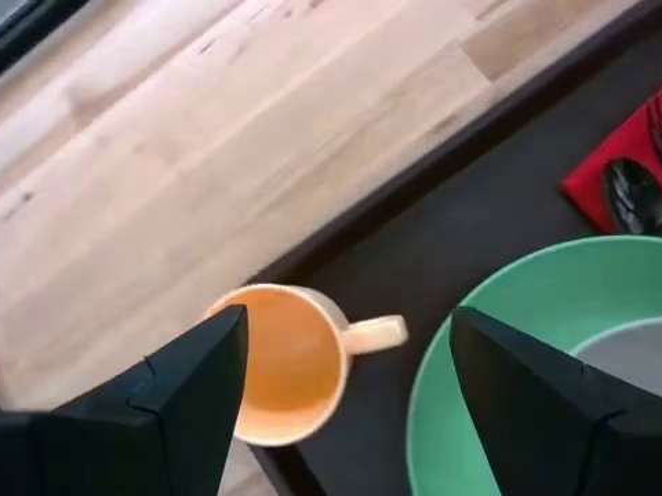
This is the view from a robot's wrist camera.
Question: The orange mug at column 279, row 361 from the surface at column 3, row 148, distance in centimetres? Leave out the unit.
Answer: 32.4

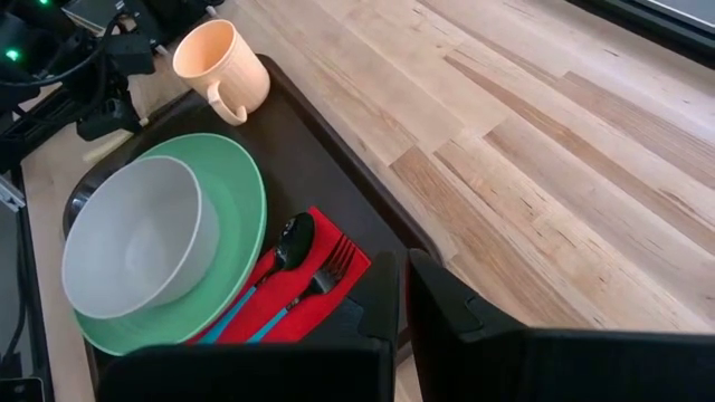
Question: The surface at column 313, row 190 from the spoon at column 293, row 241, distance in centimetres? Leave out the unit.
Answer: 7.0

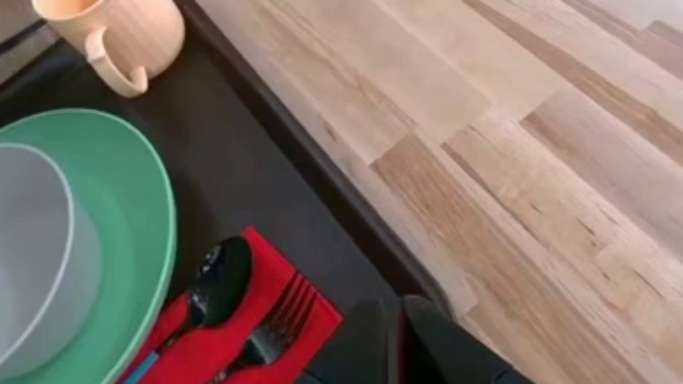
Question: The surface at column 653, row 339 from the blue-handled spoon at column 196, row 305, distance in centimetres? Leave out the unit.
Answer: 26.1

